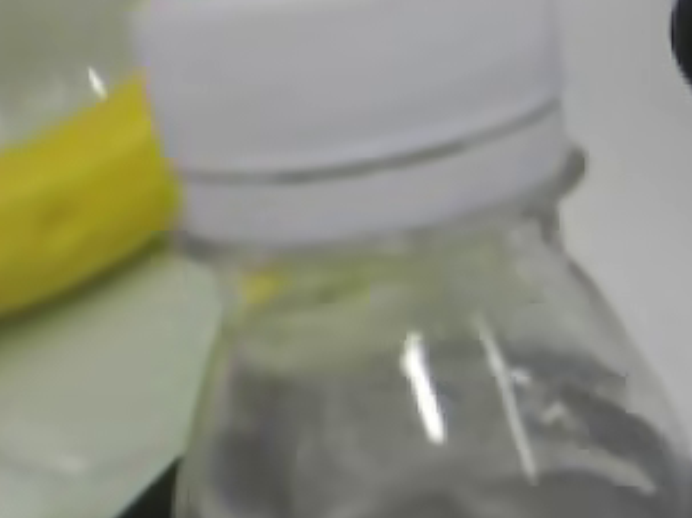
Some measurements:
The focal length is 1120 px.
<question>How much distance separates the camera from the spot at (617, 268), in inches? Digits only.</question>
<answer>11.9</answer>
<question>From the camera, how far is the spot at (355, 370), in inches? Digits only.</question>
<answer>4.0</answer>
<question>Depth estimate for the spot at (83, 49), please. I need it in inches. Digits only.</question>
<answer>12.7</answer>
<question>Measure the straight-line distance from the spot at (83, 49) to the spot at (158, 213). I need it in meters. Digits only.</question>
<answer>0.069</answer>
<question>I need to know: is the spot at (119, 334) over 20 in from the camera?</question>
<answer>No</answer>
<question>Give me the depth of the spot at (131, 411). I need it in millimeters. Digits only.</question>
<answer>273</answer>
